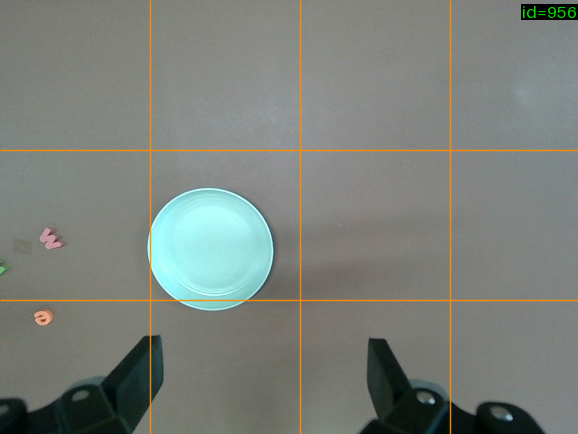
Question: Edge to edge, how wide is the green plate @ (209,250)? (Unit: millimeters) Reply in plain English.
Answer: Looks like 202 millimeters.

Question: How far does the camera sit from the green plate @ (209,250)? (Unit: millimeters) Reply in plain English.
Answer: 574 millimeters or so.

